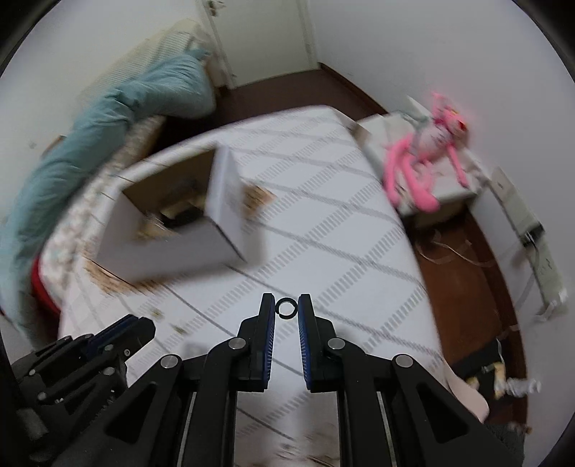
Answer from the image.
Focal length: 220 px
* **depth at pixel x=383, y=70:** 29.9 in
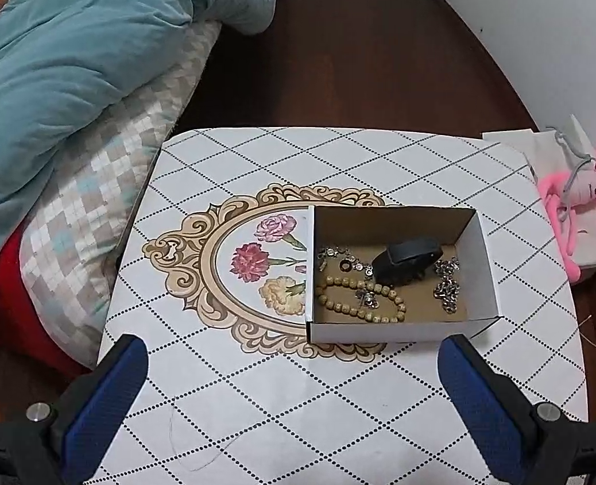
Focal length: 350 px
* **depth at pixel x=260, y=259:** 15.6 in
